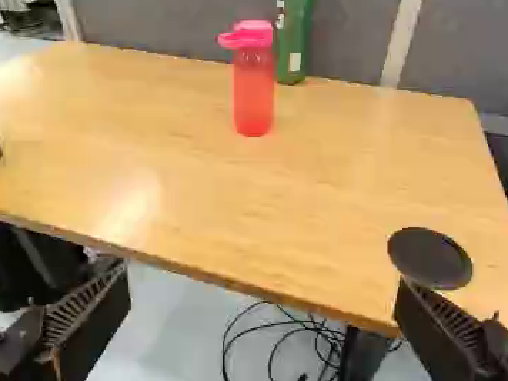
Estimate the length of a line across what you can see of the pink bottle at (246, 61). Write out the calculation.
Real size ≈ 17.5 cm
Endpoints: (243, 20), (252, 135)
Apparent size = sqrt((252 - 243)^2 + (135 - 20)^2) = 115 px
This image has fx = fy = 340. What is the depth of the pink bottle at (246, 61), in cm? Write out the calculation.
Distance = focal length * real size / apparent size = 340 * 17.5 / 115 = 51.7 cm
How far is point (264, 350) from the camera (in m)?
0.983
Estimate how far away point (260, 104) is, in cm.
55.6
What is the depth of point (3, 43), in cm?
306.6
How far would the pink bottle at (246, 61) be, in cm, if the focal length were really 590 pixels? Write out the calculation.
Distance = focal length * real size / apparent size = 590 * 17.5 / 115 = 89.8 cm
